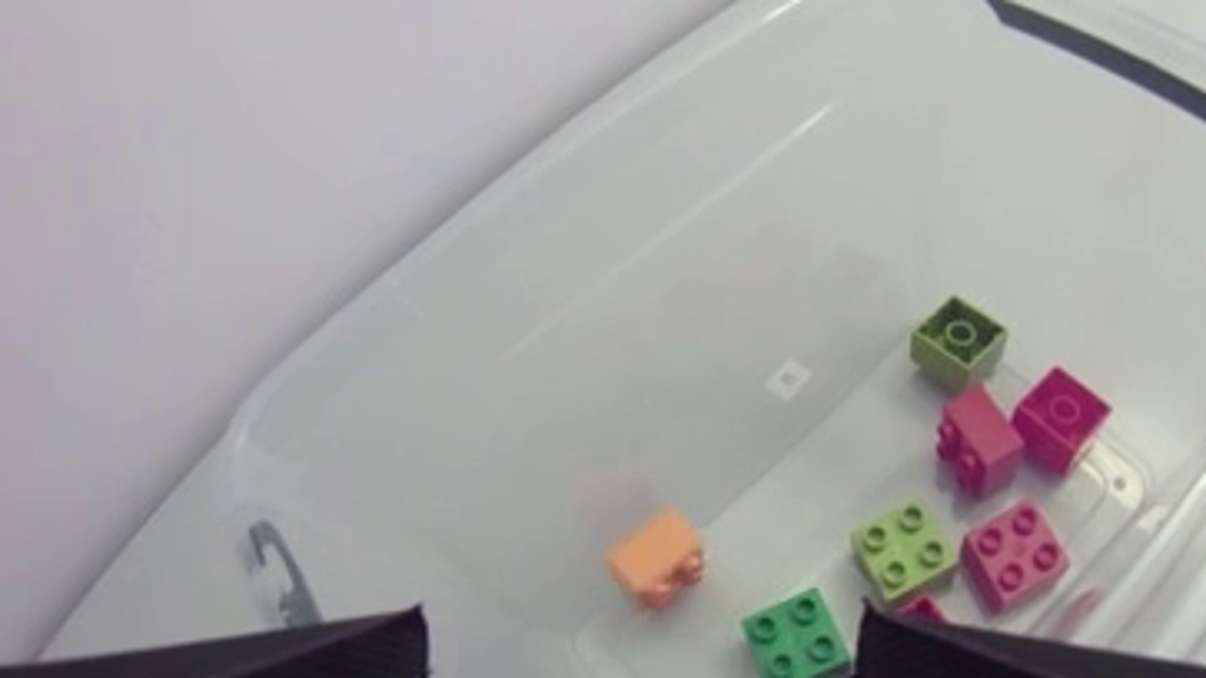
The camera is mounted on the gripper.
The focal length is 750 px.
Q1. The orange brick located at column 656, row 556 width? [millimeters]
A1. 35

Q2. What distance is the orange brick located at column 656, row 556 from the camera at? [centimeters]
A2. 27.9

